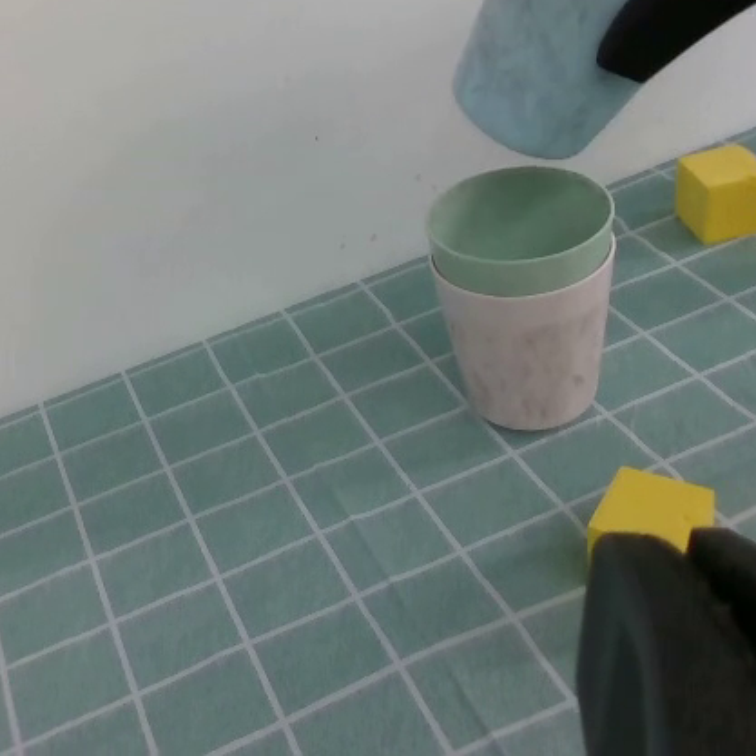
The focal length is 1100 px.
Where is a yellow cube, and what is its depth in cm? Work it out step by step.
Position in the image: (724, 184)
Edge pixels: (713, 149), (734, 237)
Apparent size = √((734 - 713)² + (237 - 149)²) = 90 px
Real size ≈ 5.2 cm
Distance from the camera = focal length × real size / apparent size = 1100 × 5.2 / 90 = 63.6 cm
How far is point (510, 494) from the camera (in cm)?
50.4
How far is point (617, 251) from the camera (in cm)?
64.6
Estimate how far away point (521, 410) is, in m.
0.523
